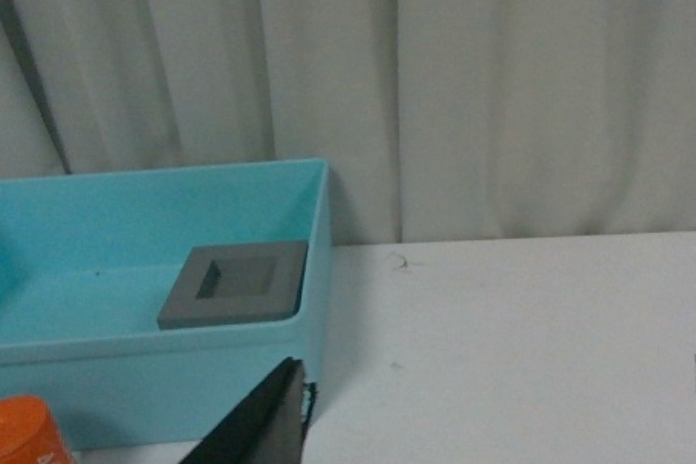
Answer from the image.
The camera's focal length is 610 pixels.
**Question:** How much do the fingers need to go left or right to get in line with the small orange cylinder in cm? Round it. Number only. Count right as positive.
**Answer:** -23

**Question:** Given the gripper's current pointing direction, how far ahead of the fingertips is the small orange cylinder in cm? Round it. Number only.
**Answer:** 14

**Question:** Seen from my wrist camera, is the small orange cylinder above or below my line, and how far in cm? Round it. Number only. Use signs: + is down.
**Answer:** 19

